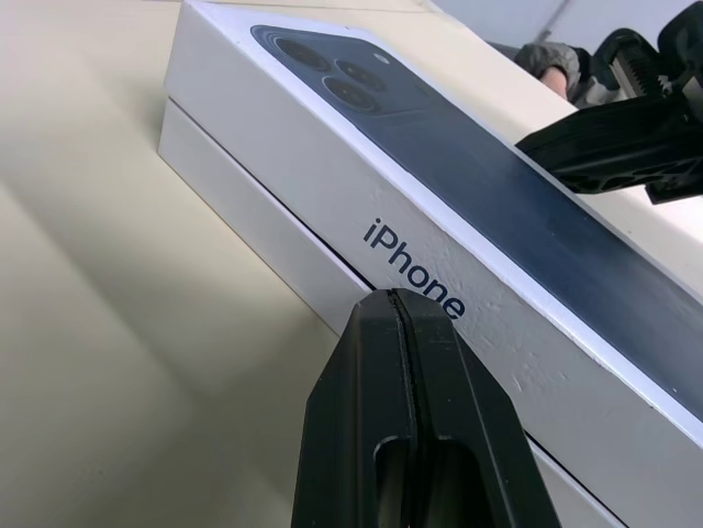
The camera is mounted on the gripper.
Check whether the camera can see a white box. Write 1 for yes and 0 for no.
1
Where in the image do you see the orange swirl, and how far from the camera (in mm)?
This photo doesn't show any orange swirl.
